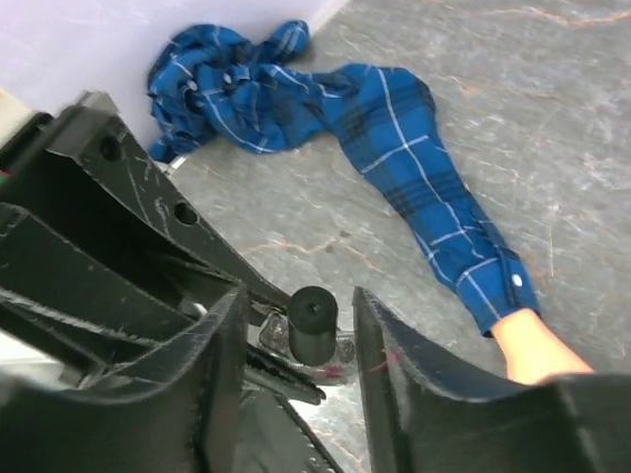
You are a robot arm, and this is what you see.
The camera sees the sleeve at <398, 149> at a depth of 510 mm.
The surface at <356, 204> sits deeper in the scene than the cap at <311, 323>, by 438 mm.
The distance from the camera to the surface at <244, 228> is 597 mm.
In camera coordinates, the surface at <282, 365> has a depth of 158 mm.
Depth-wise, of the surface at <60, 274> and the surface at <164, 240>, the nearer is the surface at <60, 274>.
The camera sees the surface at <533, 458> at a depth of 32 mm.
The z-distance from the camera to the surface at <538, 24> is 577 mm.
